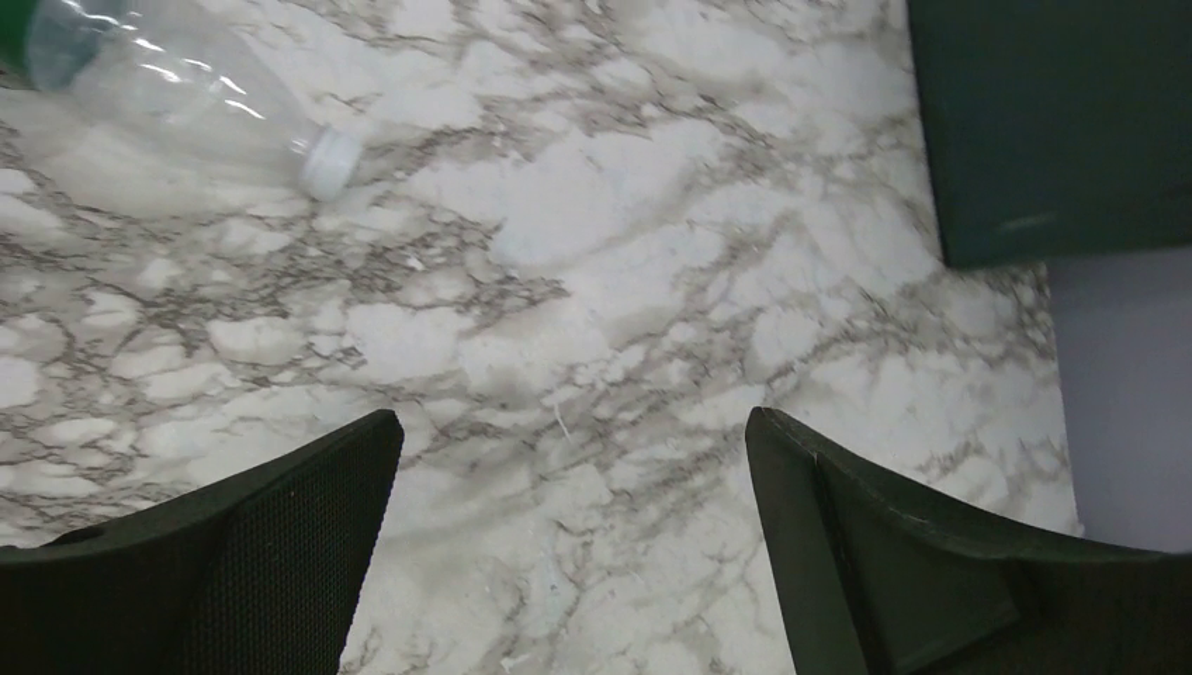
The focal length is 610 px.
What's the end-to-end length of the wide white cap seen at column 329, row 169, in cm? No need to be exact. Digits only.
3
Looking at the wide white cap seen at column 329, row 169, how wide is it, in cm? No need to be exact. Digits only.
2
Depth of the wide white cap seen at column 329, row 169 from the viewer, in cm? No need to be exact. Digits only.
27
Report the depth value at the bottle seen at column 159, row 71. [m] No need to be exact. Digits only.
0.27
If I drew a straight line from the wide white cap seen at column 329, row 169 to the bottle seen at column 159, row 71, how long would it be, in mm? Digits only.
93
